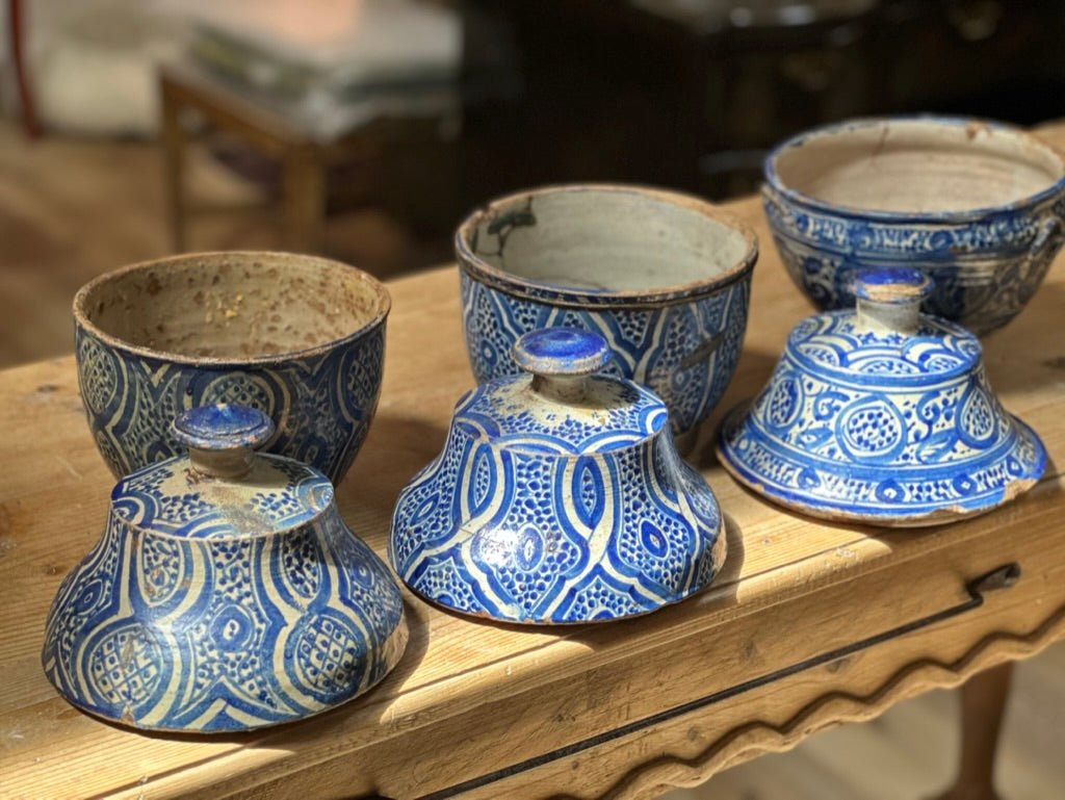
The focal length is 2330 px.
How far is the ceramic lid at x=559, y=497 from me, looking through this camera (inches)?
65.0 in
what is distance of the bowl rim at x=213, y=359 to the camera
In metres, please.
1.648 m
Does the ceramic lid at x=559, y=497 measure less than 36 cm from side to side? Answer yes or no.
yes
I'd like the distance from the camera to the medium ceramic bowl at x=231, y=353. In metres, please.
1.866 m
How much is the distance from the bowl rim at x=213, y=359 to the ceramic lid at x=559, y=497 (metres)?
0.263 m
